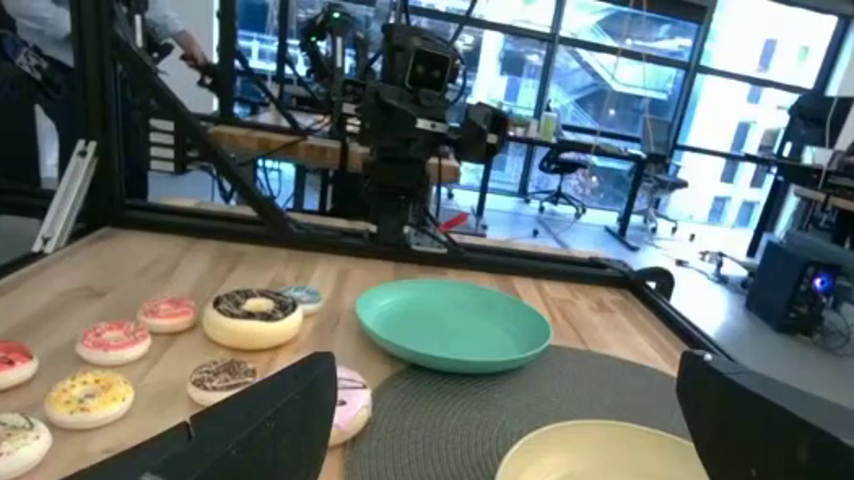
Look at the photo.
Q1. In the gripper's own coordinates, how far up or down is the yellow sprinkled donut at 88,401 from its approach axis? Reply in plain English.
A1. The up/down move of the end effector in its own frame that lines it up with the yellow sprinkled donut at 88,401 is 5.0 inches down.

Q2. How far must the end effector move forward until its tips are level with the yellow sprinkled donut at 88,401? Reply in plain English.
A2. Counting only the direction the gripper points, the yellow sprinkled donut at 88,401 is ahead of the jaw tips by 7.5 inches.

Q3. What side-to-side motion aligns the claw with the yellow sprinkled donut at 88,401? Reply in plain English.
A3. The lateral offset of the yellow sprinkled donut at 88,401 from the gripper fingertips is 10.0 inches to the left.

